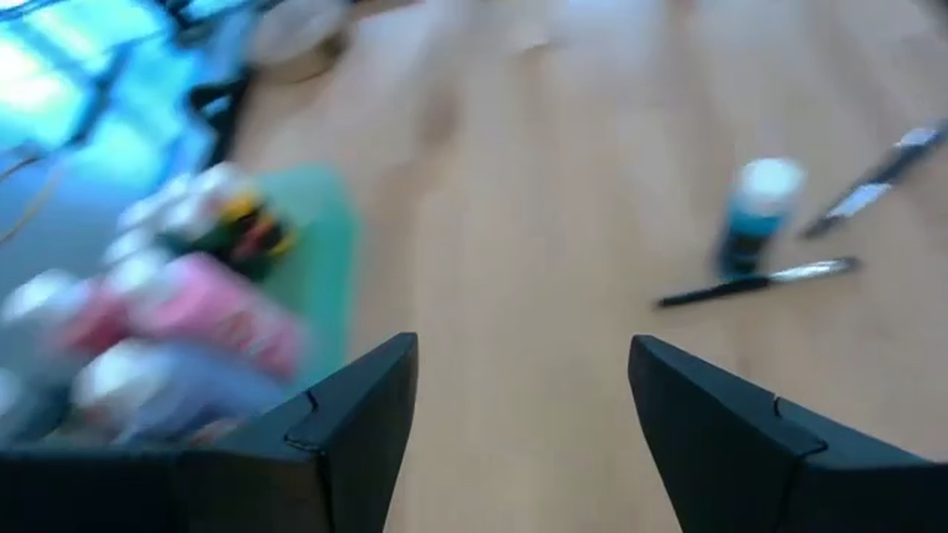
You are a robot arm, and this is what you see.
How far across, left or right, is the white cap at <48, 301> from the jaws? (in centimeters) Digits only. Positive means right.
-27.2
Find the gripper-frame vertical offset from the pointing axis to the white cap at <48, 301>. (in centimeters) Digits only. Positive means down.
6.0
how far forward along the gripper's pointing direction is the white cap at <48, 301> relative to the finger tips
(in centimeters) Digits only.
16.7
